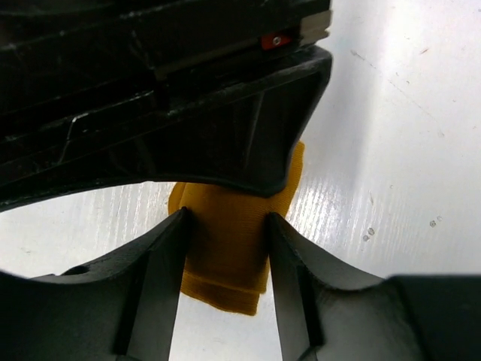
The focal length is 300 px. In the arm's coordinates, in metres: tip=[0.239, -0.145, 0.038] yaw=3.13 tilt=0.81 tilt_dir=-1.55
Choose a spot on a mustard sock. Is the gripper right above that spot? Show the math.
Mustard sock: pixel (226, 271)
Where the gripper would land: (227, 217)
Offset right in the image ≈ 0.000 m
Offset up in the image ≈ -0.023 m
Image right, in the arm's axes = (cos(yaw), sin(yaw)) = (cos(3.13), sin(3.13)) = (-1.000, 0.012)
Image up, in the arm's axes = (-sin(yaw), cos(yaw)) = (-0.012, -1.000)
Move = offset right × image right + offset up × image up = 0.000 × (-1.000, 0.012) + (-0.023) × (-0.012, -1.000) = (0.000, 0.023) m
New position = tip + move = (0.239, -0.145) + (0.000, 0.023) = (0.239, -0.122) m
Distance to move = √(0.000² + 0.023²) = 0.023 m
Lined up (within 0.02 m)? 0.023 ≥ 0.02, so no
